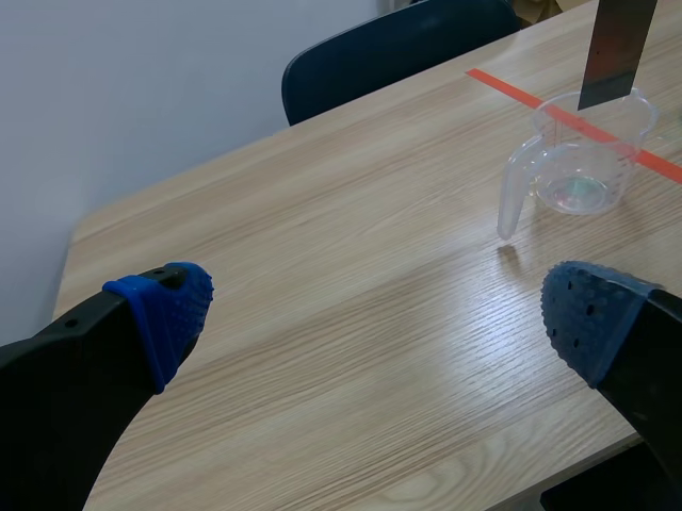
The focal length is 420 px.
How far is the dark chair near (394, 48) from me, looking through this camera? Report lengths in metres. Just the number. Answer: 0.717
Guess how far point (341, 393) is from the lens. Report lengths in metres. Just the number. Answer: 0.343
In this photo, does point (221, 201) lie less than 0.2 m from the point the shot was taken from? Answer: no
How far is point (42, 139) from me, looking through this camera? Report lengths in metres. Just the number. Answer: 0.600
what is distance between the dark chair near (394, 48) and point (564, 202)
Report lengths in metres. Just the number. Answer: 0.465
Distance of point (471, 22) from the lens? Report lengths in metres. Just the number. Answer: 0.721
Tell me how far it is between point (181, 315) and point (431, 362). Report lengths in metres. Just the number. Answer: 0.276
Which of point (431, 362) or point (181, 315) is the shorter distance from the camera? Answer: point (181, 315)
